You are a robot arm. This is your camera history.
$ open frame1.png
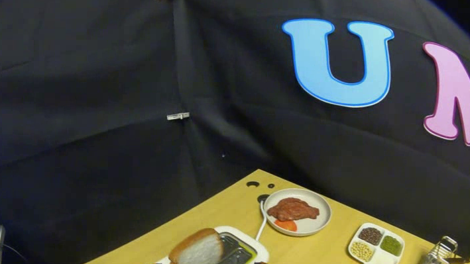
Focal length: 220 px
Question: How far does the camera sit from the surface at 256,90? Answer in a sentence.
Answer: The depth is 79.8 cm.

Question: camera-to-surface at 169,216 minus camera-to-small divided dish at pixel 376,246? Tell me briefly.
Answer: Around 55.7 cm deeper.

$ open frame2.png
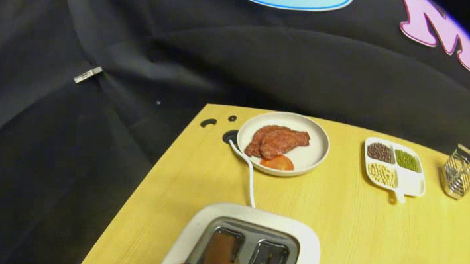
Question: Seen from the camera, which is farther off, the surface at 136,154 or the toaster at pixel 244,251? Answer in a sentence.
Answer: The surface at 136,154 is farther.

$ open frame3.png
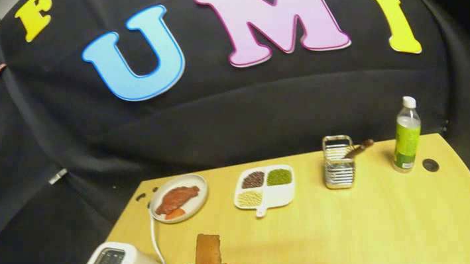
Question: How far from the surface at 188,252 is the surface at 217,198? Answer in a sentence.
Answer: They're about 20.4 cm apart.

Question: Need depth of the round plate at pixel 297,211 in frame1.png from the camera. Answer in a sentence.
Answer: The camera is 56.8 cm from the round plate at pixel 297,211 in frame1.png.

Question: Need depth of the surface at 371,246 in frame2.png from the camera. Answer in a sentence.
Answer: I'd estimate 26.0 cm.

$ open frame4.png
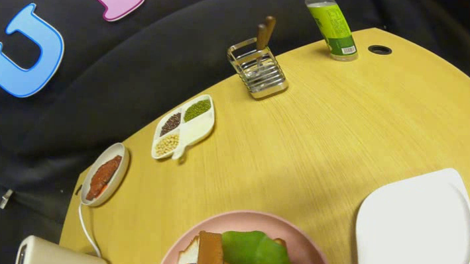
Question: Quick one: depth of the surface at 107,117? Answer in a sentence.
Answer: The depth is 59.5 cm.

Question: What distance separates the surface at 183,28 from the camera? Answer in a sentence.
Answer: The depth is 47.8 cm.

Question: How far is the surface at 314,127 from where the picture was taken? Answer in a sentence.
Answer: That's 29.6 cm.

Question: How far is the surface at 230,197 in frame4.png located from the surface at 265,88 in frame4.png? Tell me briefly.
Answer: Just about 22.9 cm.

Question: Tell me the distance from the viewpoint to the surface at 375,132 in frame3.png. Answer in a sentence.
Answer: The surface at 375,132 in frame3.png sits about 61.2 cm away.

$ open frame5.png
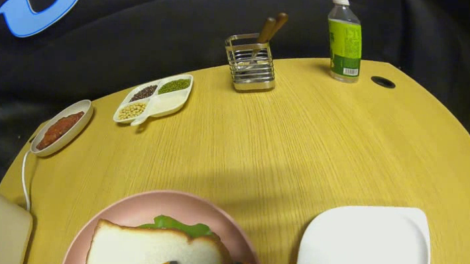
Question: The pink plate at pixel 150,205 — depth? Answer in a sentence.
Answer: The pink plate at pixel 150,205 sits about 19.7 cm away.

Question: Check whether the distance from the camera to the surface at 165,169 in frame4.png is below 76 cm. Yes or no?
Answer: yes

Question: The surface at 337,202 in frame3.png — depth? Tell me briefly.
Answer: Roughly 43.6 cm from the viewpoint.

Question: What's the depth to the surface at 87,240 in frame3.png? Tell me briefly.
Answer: Roughly 74.1 cm from the viewpoint.

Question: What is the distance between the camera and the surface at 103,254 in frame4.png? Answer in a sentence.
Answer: The camera is 29.6 cm from the surface at 103,254 in frame4.png.

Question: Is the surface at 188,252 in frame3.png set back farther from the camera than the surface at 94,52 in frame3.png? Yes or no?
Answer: no

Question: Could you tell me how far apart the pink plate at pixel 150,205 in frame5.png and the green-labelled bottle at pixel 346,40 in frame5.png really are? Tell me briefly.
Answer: roughly 42.1 cm

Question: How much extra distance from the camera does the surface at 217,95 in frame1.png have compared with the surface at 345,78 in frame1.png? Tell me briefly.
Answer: Just about 39.4 cm.

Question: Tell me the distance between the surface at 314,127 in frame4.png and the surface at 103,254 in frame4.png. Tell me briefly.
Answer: Around 45.4 cm, point to point.

